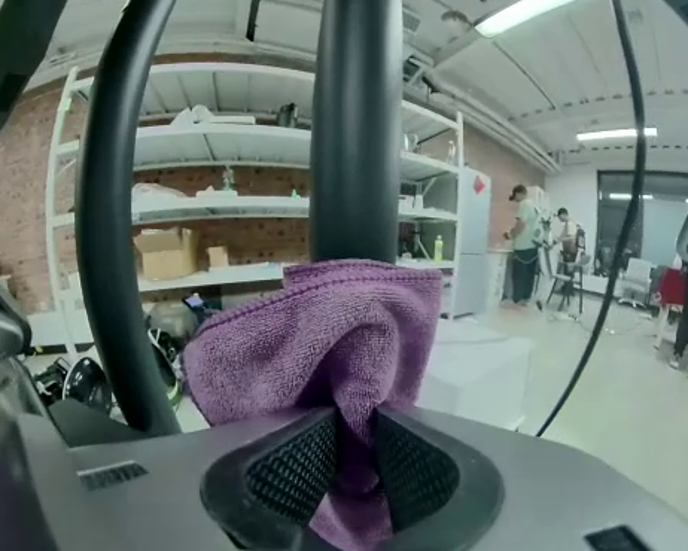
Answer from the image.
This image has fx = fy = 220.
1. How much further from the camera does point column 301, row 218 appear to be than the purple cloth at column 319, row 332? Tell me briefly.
Estimated 1.91 m.
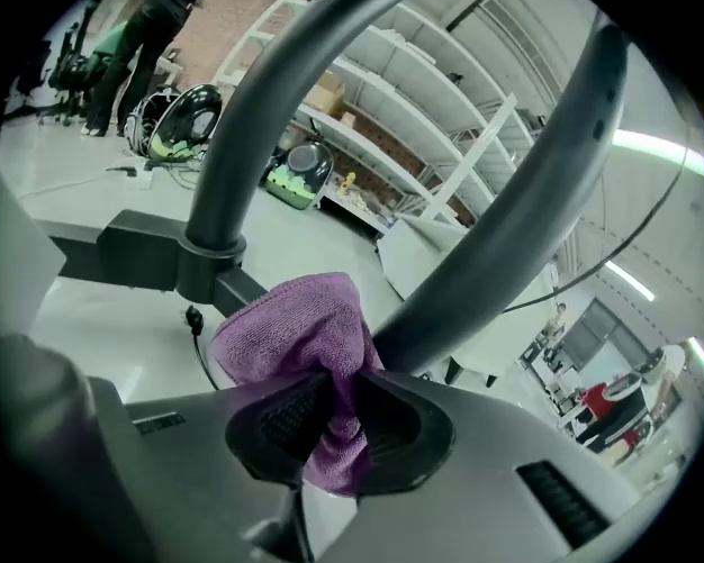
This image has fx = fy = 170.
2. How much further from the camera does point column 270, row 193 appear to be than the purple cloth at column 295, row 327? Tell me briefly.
Estimated 0.81 m.
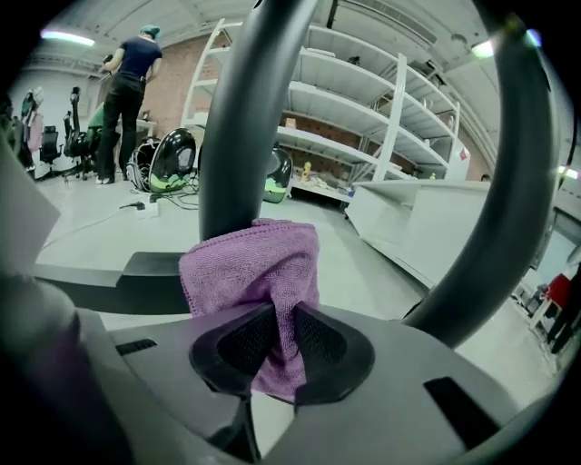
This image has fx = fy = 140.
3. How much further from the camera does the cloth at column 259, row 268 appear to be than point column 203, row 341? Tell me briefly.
Estimated 0.05 m.
